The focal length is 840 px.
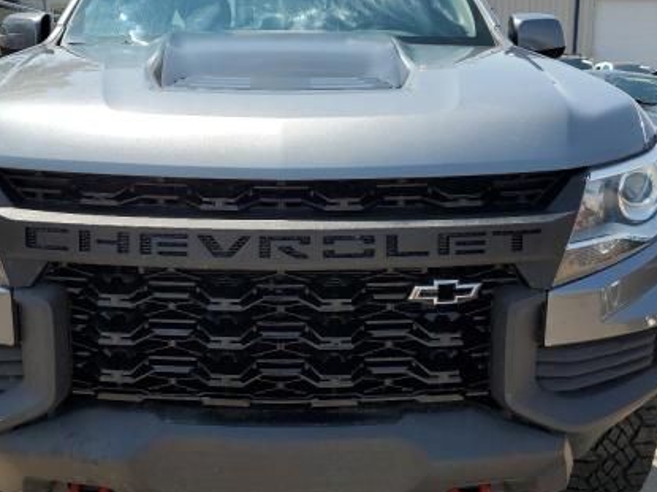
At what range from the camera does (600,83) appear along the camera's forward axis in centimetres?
236

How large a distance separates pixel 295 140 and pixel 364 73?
0.54m

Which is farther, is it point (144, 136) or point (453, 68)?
point (453, 68)

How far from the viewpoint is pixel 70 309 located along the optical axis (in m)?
1.80

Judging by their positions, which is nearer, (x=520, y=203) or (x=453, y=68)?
(x=520, y=203)

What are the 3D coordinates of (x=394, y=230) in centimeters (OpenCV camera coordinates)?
(13, -3, 172)

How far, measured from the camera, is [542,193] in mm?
1836

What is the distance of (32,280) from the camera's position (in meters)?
1.75

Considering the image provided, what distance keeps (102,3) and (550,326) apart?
6.88ft

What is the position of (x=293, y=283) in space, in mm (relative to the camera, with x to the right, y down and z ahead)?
(-75, 81, 1803)

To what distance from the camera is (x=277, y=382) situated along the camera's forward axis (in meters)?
1.86

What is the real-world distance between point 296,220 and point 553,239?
541mm

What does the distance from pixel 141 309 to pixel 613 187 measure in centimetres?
107

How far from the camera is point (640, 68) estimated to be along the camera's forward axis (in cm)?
1623

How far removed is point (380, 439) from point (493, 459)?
0.80 feet

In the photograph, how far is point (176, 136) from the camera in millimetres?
1731

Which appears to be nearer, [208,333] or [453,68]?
[208,333]

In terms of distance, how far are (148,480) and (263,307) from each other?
44 cm

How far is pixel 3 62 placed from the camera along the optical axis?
246 cm

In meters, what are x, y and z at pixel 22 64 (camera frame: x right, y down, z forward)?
(-0.87, -0.52, 2.34)

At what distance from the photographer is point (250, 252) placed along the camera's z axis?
1703mm
